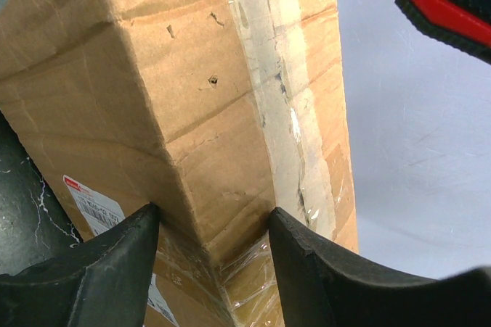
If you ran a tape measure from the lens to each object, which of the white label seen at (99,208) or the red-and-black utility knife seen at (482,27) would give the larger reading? The white label.
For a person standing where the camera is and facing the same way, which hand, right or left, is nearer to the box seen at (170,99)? Left.
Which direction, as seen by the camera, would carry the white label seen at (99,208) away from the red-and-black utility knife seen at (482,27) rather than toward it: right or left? Left.
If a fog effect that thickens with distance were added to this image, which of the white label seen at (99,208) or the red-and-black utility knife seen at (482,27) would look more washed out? The white label.
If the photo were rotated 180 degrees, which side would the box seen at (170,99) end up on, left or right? Right.
